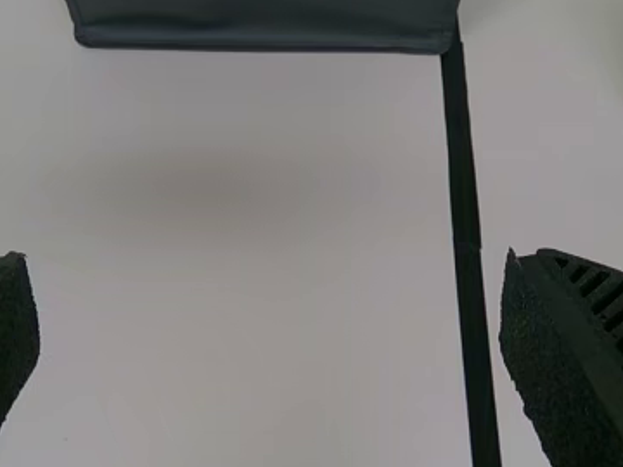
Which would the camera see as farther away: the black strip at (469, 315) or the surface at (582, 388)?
Farther: the black strip at (469, 315)
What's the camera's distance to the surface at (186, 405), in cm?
Somewhere near 42.6 centimeters.
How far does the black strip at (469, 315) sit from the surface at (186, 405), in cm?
Roughly 19.2 centimeters in a straight line.
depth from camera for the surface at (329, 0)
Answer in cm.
That's 49.9 centimeters.
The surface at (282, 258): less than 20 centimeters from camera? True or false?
false
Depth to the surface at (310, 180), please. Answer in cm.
49.2 centimeters from the camera.
